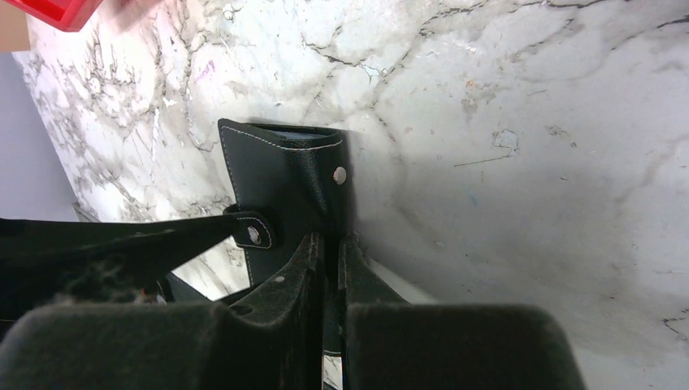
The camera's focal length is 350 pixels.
the depth at the spot at pixel x=329, y=247? Use centimetres.
Answer: Looks like 12.5 cm.
Next, the distance between the spot at pixel x=329, y=247 and the spot at pixel x=317, y=33. Use centimetres.
Answer: I'd say 7.6 cm.
Which has the larger depth value, the spot at pixel x=178, y=62 or the spot at pixel x=19, y=279?
Answer: The spot at pixel x=178, y=62 lies farther out.
Farther one, the spot at pixel x=533, y=229 or the spot at pixel x=317, y=33?
Answer: The spot at pixel x=317, y=33 is further.
Which is the closer of the two, the spot at pixel x=395, y=229 or the spot at pixel x=435, y=121?
Answer: The spot at pixel x=435, y=121, it seems.
Work out how far the spot at pixel x=533, y=229 is from the spot at pixel x=178, y=62. Use centimetres.
Answer: I get 19.9 cm.
